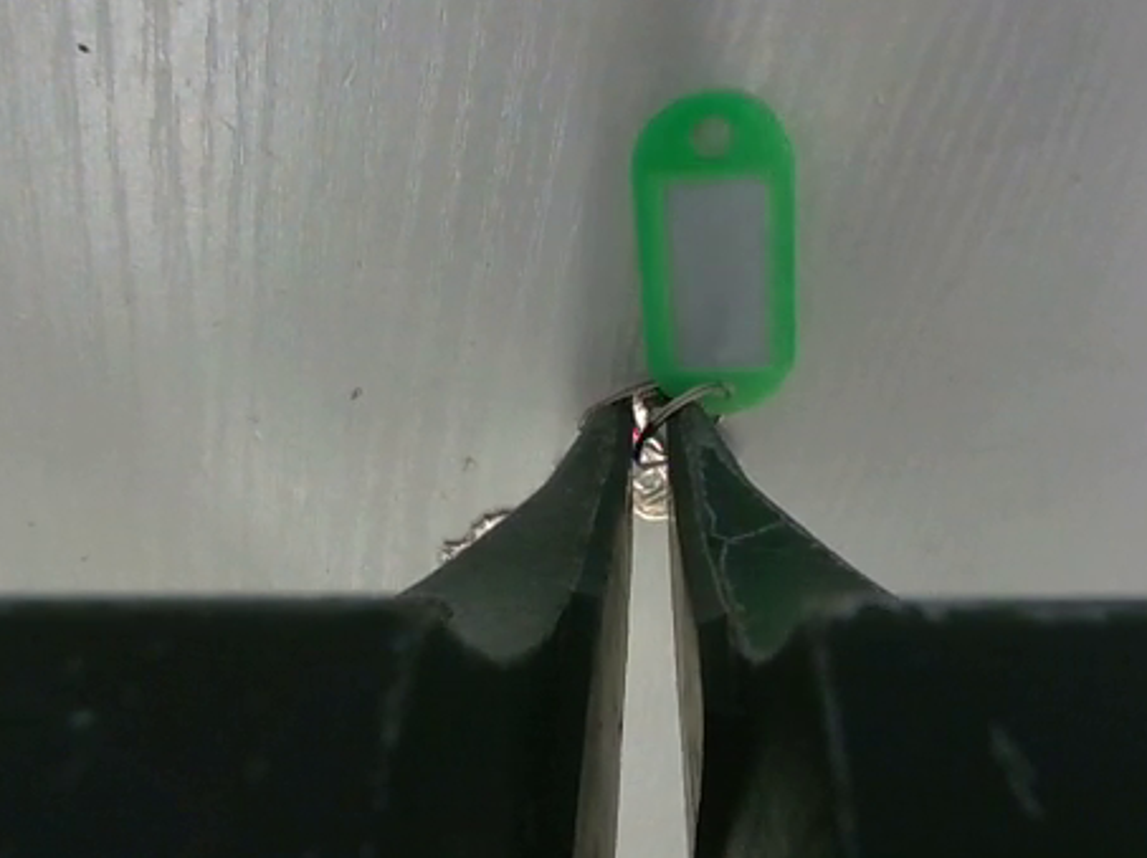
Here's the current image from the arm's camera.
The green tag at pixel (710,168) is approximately 0.02 m in width.
